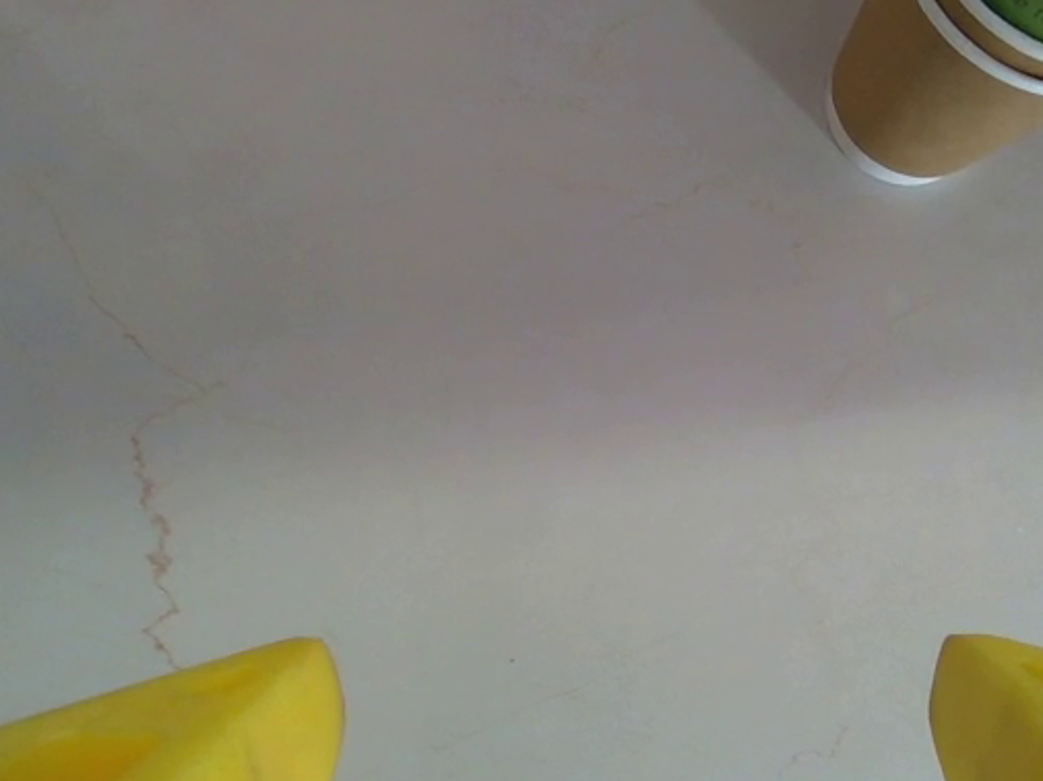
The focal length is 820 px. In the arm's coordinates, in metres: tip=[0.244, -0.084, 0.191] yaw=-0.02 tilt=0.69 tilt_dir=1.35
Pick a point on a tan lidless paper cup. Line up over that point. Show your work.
Tan lidless paper cup: pixel (922, 104)
Spot straight below the gripper: (547, 606)
Gap right in the picture ~ 0.111 m
Gap up in the picture ~ 0.152 m
Picture right, in the arm's axes = (cos(yaw), sin(yaw)) = (cos(-0.02), sin(-0.02)) = (1.000, -0.020)
Picture up, in the arm's axes = (-sin(yaw), cos(yaw)) = (0.020, 1.000)
Move = gap right * picture right + gap up * picture up = 0.111 * (1.000, -0.020) + 0.152 * (0.020, 1.000) = (0.114, 0.150) m
Target = tip + move = (0.244, -0.084) + (0.114, 0.150) = (0.358, 0.066) m
Length of the move = sqrt(0.114**2 + 0.150**2) = 0.188 m
Lined up already (within 0.02 m)? 0.188 >= 0.02, so no
